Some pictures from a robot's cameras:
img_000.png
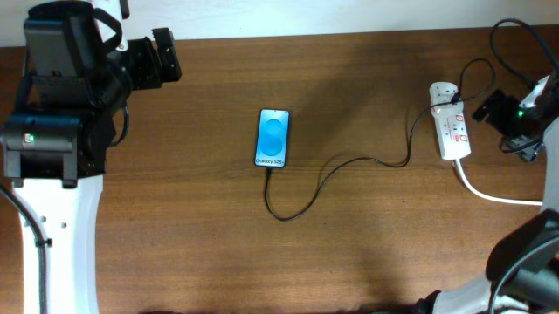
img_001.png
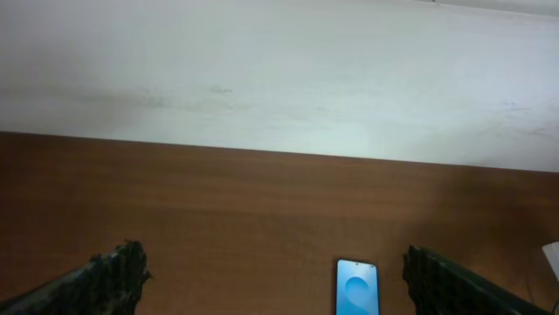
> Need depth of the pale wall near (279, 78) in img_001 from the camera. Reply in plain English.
0.482 m or so.
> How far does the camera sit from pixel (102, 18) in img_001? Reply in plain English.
Around 0.394 m.
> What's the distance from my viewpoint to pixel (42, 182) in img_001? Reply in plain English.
It's 0.551 m away.
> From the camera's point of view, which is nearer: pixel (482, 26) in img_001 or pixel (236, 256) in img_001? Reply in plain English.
Pixel (482, 26) in img_001 is closest.
